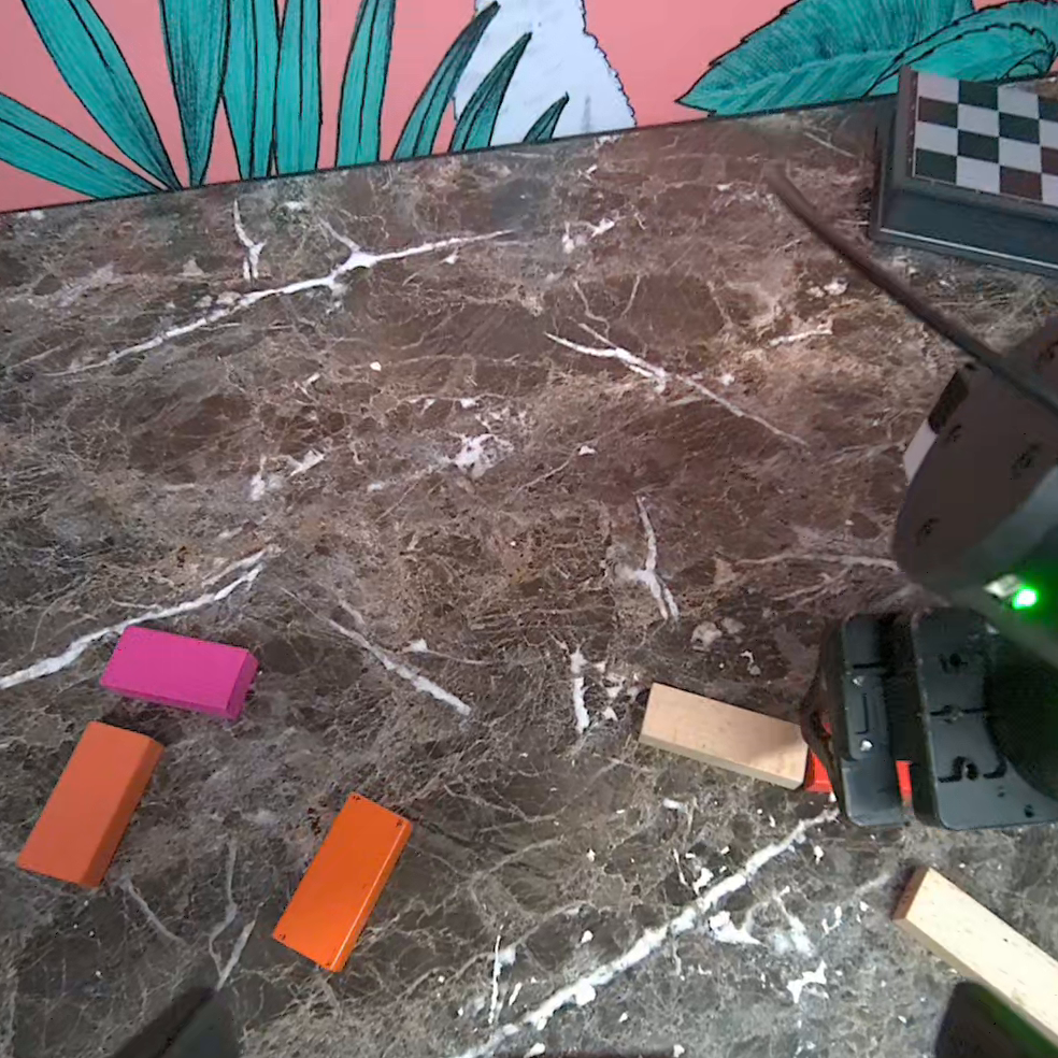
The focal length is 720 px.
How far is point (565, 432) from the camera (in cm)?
41.7
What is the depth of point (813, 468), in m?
0.413
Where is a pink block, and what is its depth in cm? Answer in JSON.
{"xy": [169, 670], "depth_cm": 33.2}
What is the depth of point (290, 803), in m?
0.325
